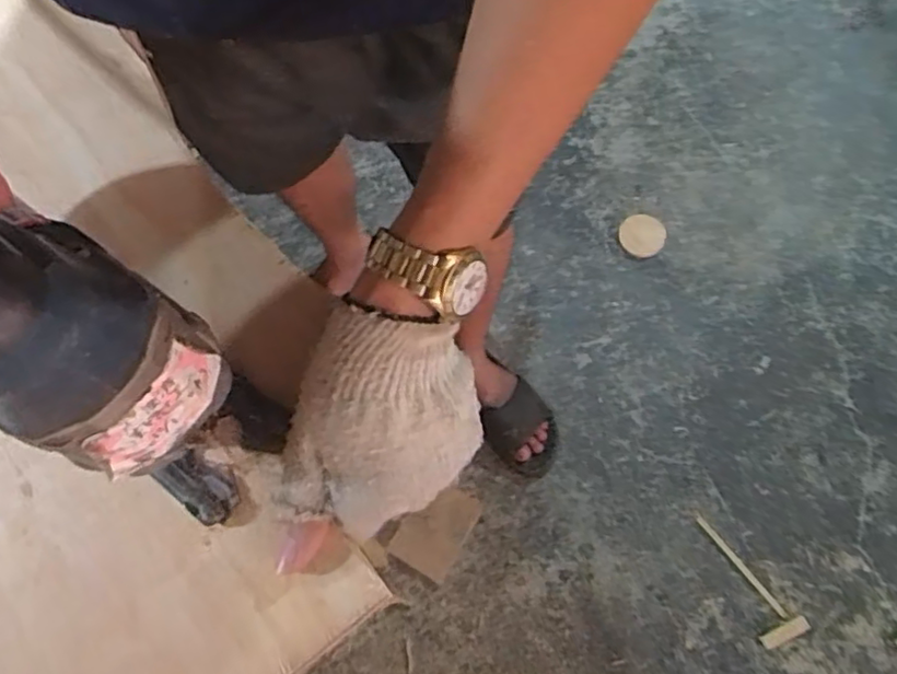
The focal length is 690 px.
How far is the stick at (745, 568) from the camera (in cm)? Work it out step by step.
Edge pixels: (696, 515), (787, 618)
True size: about 21.5 cm
Apparent size = sqrt((787 - 696)^2 + (618 - 515)^2) = 137 px
Depth = focal length * true size / apparent size = 690 * 21.5 / 137 = 108.3 cm
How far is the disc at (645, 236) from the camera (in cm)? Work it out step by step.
Edge pixels: (617, 236), (667, 236)
True size: about 9.3 cm
Apparent size = 667 - 617 = 50 px
Depth = focal length * true size / apparent size = 690 * 9.3 / 50 = 128.3 cm
